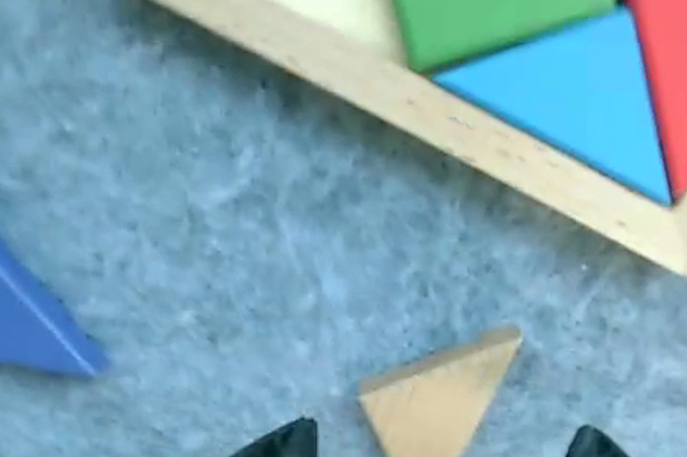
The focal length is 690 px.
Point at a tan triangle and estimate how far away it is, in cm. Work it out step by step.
Position in the image: (427, 405)
Opposite edges: (377, 378), (475, 429)
Size in the image = sqrt((475 - 377)**2 + (429 - 378)**2) = 110 px
True size ~ 2.3 cm
Distance from the camera = focal length * true size / size in the image = 690 * 2.3 / 110 = 14.4 cm
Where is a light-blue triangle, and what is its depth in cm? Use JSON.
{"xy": [573, 86], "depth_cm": 11.7}
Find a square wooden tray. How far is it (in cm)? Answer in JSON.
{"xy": [677, 238], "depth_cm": 12.4}
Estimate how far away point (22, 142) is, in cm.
13.6
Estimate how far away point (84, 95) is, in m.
0.133
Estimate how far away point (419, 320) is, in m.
0.139
